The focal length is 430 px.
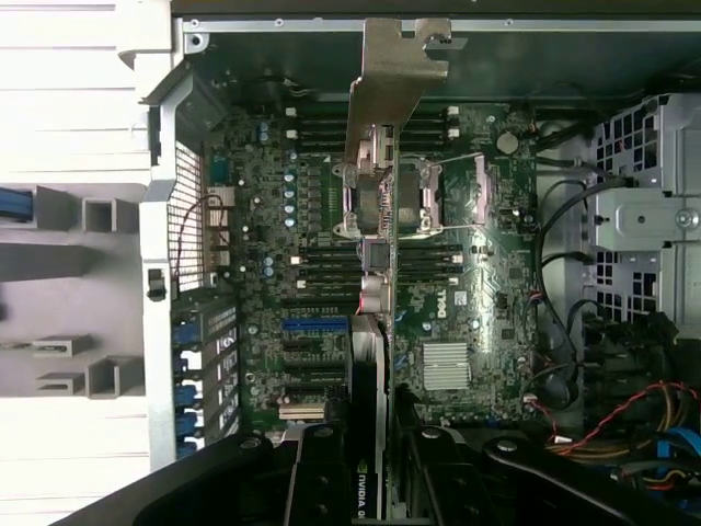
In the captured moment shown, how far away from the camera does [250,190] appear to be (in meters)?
0.402

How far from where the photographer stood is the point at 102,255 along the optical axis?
417 mm

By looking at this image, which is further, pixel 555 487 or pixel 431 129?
pixel 431 129

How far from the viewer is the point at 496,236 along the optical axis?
0.408 m

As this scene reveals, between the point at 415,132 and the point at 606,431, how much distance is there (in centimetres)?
29.9

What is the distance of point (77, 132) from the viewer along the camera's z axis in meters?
0.419

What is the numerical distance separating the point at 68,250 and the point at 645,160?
1.673ft

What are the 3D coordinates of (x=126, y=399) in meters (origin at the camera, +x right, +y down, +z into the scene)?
(-0.222, 0.131, 0.426)

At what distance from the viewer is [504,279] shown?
409 millimetres

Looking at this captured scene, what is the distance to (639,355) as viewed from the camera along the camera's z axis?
1.112 feet

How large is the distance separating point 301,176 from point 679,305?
0.331 meters

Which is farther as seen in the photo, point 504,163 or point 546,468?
point 504,163

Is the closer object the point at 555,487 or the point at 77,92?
the point at 555,487

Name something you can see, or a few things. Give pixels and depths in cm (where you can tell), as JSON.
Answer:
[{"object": "gpu", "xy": [374, 273]}, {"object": "CPU socket", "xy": [423, 198], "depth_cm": 40.2}]

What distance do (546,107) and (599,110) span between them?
0.047 metres

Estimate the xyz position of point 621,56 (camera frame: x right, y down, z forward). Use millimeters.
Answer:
(194, -151, 304)

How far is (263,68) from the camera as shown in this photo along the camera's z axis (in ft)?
1.056

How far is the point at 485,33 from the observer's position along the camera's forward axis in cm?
26.3
